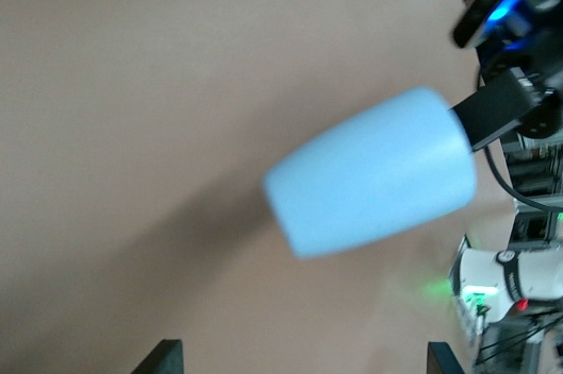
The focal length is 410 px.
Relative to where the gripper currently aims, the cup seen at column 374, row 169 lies 35 millimeters to the right and 69 millimeters up.
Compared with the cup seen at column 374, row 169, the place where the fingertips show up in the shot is lower.
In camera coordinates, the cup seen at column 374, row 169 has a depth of 248 millimeters.
